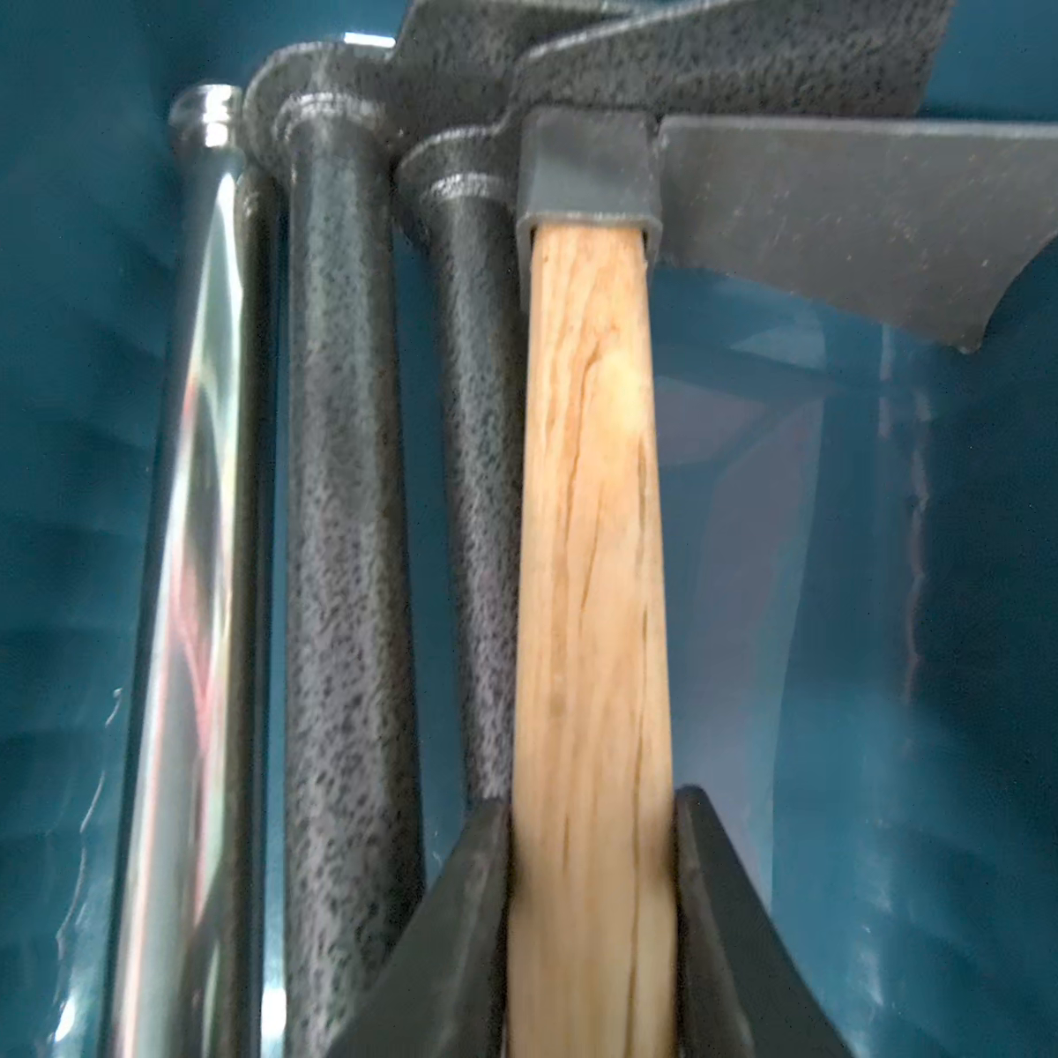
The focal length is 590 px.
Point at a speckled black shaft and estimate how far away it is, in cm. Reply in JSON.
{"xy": [350, 780], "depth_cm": 9.7}
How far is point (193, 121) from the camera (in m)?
0.144
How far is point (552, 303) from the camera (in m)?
0.112
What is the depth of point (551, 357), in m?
0.109
